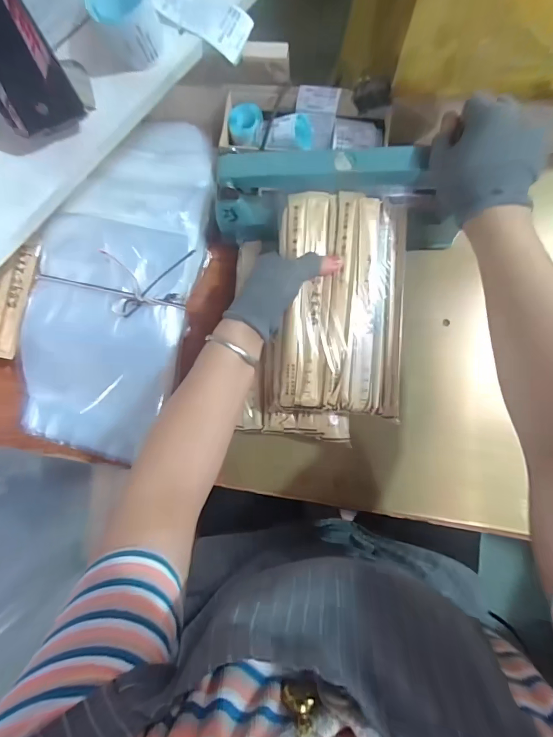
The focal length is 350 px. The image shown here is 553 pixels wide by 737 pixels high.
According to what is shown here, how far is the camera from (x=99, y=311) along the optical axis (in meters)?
0.43

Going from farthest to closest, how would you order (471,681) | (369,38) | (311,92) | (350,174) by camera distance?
(369,38)
(311,92)
(350,174)
(471,681)

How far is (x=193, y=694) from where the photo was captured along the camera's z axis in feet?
0.65

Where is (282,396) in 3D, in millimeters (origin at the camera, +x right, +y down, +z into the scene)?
(7, 29, 382)

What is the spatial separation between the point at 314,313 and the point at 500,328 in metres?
0.17

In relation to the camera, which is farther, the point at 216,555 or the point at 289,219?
the point at 216,555

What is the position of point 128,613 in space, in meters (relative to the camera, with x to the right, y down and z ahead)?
(-0.098, 0.161, 0.236)

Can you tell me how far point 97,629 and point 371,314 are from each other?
344 mm

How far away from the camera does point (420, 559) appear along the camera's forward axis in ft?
1.51

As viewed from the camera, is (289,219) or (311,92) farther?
(311,92)

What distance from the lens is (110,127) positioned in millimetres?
384

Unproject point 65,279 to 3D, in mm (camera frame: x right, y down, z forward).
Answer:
(-269, -116, 436)

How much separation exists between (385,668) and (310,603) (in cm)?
6.2

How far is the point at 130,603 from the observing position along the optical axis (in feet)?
0.79

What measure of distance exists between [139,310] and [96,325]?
0.06 m

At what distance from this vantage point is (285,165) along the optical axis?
1.258 feet

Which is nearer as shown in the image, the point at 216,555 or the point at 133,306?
the point at 133,306

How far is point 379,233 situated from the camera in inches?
14.54

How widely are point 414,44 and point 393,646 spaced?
571 millimetres

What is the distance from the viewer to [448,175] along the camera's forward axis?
32.2cm

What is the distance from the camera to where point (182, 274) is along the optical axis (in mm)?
440

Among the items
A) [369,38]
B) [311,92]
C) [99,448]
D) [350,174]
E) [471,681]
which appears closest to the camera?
[471,681]

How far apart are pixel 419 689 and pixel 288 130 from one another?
1.671 ft
